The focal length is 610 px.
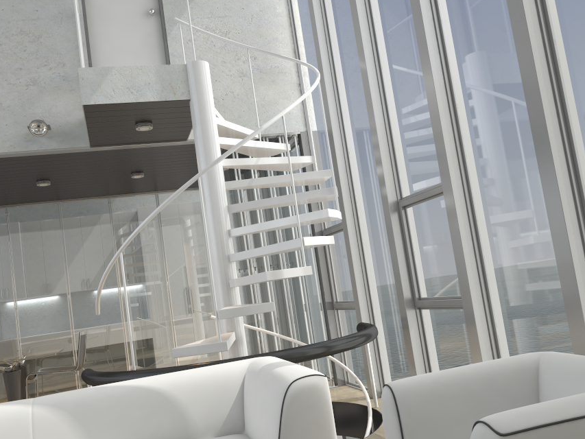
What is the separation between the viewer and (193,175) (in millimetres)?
7944

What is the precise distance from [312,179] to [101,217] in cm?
442

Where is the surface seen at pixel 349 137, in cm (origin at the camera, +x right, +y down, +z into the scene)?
(52, -75, 555)

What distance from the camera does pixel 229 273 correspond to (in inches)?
188

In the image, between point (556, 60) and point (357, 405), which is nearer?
point (556, 60)

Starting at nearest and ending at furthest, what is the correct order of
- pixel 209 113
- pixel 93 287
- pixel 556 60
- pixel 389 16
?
1. pixel 556 60
2. pixel 389 16
3. pixel 209 113
4. pixel 93 287

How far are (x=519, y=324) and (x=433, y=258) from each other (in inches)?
38.0

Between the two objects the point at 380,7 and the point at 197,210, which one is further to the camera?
the point at 197,210

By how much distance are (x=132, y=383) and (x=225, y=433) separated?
55 centimetres

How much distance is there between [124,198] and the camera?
28.2 ft

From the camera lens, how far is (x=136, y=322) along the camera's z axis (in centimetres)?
841

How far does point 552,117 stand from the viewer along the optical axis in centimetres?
295

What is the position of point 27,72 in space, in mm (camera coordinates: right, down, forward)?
(-2548, -1416, 5849)

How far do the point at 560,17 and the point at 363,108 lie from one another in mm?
2356

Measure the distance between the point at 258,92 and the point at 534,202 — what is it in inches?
151

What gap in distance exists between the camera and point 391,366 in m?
5.20

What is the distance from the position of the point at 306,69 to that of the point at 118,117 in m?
2.21

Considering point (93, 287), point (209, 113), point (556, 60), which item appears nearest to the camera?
point (556, 60)

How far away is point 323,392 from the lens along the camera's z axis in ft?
8.54

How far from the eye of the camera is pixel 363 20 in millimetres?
4841

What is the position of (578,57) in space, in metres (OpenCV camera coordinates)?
(1.34, -0.76, 2.85)

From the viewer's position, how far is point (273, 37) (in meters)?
6.60

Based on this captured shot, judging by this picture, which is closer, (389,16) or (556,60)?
(556,60)
